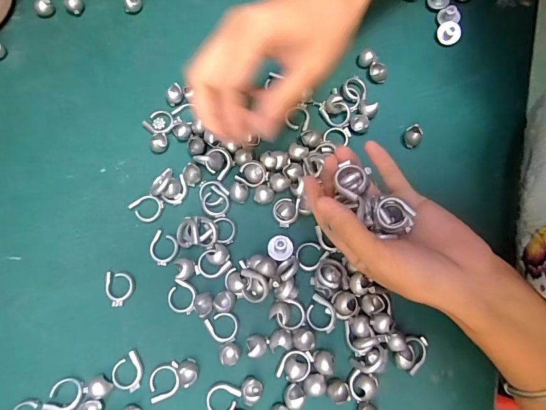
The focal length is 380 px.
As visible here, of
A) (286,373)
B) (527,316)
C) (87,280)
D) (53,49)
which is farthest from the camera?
(53,49)

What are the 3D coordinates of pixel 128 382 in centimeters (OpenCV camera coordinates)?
(-10.8, 13.3, 29.3)

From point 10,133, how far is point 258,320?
0.28m

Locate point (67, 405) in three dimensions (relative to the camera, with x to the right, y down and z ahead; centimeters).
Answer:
(-15.0, 14.8, 28.9)

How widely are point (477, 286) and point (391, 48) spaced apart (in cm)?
24.0

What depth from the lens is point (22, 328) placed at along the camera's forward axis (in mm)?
308

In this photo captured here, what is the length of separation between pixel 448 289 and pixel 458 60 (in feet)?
0.79

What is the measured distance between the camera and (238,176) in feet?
1.08

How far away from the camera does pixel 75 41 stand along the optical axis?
0.39m

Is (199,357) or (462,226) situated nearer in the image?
(462,226)

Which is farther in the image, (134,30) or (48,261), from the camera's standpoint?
(134,30)

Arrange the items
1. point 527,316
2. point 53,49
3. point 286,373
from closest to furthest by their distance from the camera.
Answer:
point 527,316 → point 286,373 → point 53,49

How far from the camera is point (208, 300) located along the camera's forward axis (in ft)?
0.98

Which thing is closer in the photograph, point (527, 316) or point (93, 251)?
point (527, 316)

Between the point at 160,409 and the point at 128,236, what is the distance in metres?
0.14

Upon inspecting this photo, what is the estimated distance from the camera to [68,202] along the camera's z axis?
33.9cm

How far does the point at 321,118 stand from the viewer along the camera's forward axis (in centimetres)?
33.9

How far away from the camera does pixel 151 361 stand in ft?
0.97

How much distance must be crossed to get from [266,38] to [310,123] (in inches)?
5.06

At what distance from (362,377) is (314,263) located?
92 mm

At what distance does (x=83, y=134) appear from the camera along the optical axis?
14.04 inches

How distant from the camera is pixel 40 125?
1.180ft

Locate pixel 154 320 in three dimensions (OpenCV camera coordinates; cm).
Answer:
(-9.2, 9.1, 30.5)
